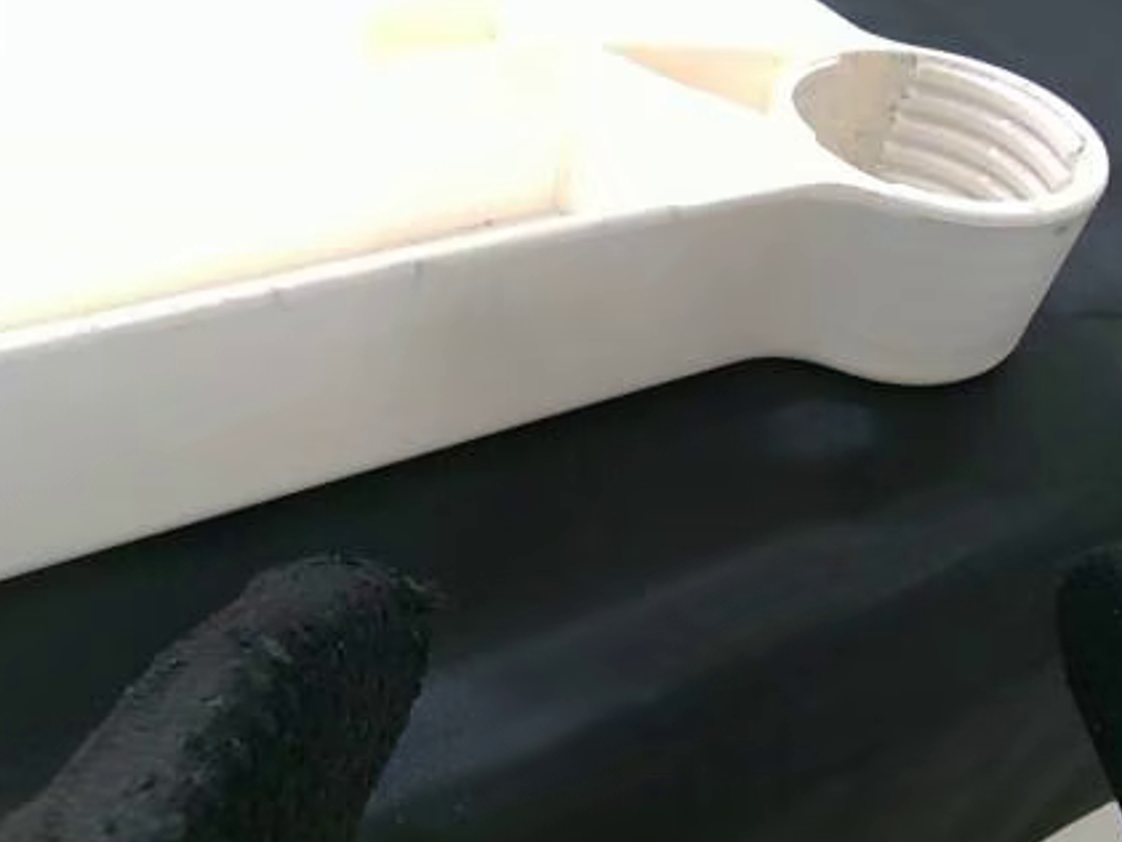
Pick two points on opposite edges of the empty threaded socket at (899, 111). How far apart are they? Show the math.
True size ≈ 5.1 cm
Opposite edges: (801, 80), (1078, 167)
Apparent size = sqrt((1078 - 801)^2 + (167 - 80)^2) = 290 px
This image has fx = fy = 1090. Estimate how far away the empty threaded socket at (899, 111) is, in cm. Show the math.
Distance = focal length * true size / apparent size = 1090 * 5.1 / 290 = 19.2 cm
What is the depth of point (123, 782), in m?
0.061
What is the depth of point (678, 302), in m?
0.167
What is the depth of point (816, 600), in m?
0.162
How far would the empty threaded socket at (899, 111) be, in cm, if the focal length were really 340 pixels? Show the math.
Distance = focal length * true size / apparent size = 340 * 5.1 / 290 = 6.0 cm
